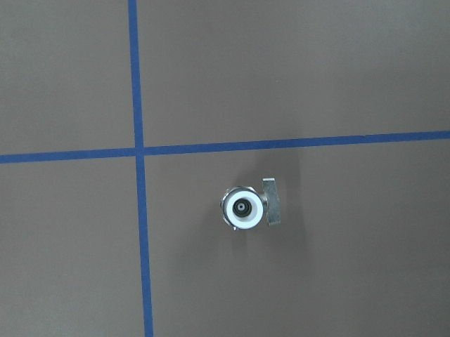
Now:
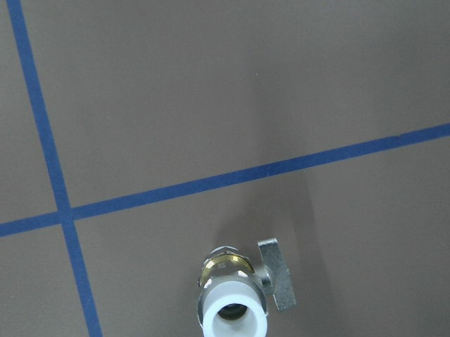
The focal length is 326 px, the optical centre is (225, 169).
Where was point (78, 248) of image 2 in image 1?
[143, 173]
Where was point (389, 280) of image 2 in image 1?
[344, 232]
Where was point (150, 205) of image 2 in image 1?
[195, 154]
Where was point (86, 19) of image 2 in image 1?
[175, 30]
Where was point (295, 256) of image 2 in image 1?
[284, 204]
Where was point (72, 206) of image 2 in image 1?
[144, 146]
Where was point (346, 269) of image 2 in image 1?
[317, 219]
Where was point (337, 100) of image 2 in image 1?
[326, 106]
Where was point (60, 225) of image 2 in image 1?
[134, 156]
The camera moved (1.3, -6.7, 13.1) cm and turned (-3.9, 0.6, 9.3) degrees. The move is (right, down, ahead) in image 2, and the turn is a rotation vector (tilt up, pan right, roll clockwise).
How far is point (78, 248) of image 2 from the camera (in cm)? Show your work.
Same point in image 1: (143, 173)
Lens distortion: small
Without the rotation = (143, 173) rotated by (3.9, -0.6, -9.3) degrees = (139, 164)
Parallax in y = 164 − 248 = -84 px
Pixels from centre = 164 − 169 = -5 px
Depth = (focal length × move down − pixels from centre × move ahead) ÷ parallax = (326 × (-6.7) − (-5) × 13.1) ÷ (-84) = (-2184.2 − (-65.5)) ÷ (-84) = -2118.7 ÷ (-84) = 25.2 cm
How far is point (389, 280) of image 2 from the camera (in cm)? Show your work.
Same point in image 1: (344, 232)
Lens distortion: small
Without the rotation = (344, 232) rotated by (3.9, -0.6, -9.3) degrees = (346, 190)
Parallax in y = 190 − 280 = -90 px
Pixels from centre = 190 − 169 = 21 px
Depth = (focal length × move down − pixels from centre × move ahead) ÷ parallax = (326 × (-6.7) − 21 × 13.1) ÷ (-90) = (-2184.2 − 275.1) ÷ (-90) = -2459.3 ÷ (-90) = 27.3 cm
